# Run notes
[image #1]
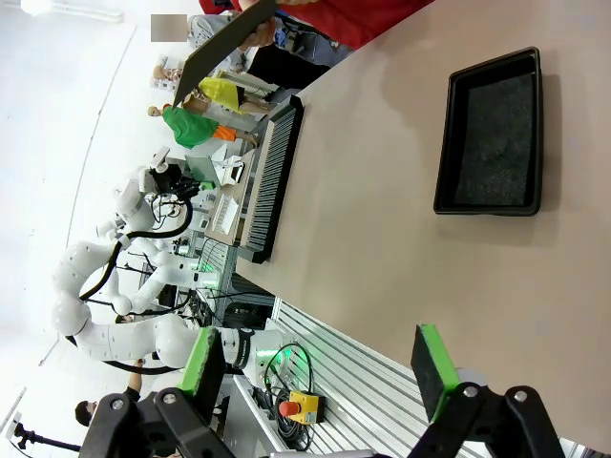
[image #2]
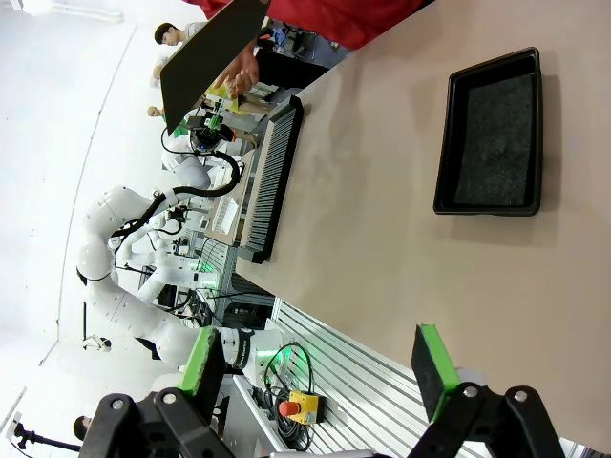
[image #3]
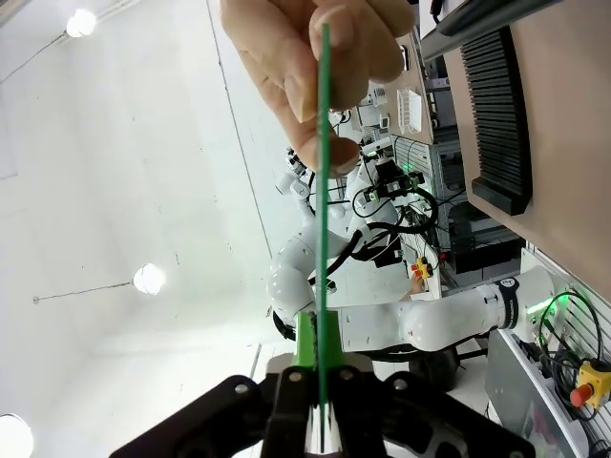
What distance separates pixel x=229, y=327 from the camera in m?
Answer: Approximately 4.88 meters
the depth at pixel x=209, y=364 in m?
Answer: Approximately 4.09 meters
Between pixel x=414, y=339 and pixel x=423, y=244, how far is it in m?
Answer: Approximately 1.48 meters
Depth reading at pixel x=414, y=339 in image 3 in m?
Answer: Approximately 0.71 meters
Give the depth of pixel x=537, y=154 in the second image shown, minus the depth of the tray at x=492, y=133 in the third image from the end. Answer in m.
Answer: -0.07 meters
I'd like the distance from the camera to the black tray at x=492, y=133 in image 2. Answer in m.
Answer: Approximately 0.34 meters
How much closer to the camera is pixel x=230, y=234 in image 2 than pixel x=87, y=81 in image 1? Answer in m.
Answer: 2.05 meters
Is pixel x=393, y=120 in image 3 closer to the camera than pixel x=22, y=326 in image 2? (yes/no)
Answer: Yes
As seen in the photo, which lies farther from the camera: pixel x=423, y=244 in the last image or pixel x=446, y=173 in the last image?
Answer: Pixel x=423, y=244 in the last image
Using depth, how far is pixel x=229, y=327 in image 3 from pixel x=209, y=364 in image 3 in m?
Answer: Approximately 0.85 meters
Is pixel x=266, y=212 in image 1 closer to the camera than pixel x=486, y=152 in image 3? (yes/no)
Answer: No
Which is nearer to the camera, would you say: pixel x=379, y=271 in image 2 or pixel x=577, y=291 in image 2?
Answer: Pixel x=577, y=291 in image 2
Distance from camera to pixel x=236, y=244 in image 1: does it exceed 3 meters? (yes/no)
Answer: No
